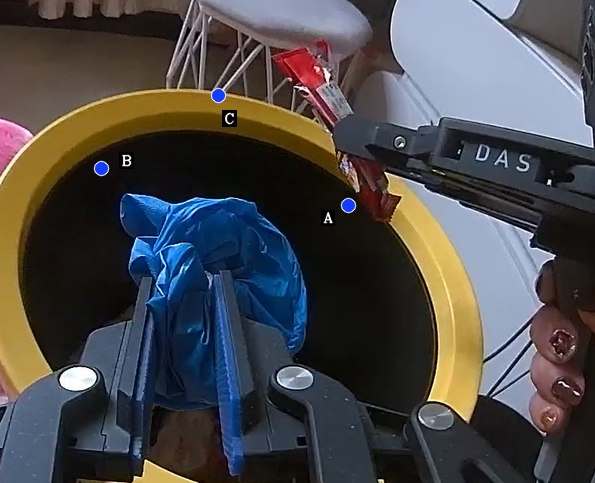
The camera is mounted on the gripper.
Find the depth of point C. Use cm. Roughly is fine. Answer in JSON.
{"result_cm": 30}
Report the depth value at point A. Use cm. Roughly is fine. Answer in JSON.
{"result_cm": 33}
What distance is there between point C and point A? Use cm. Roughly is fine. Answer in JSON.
{"result_cm": 12}
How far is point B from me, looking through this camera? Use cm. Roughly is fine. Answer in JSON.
{"result_cm": 25}
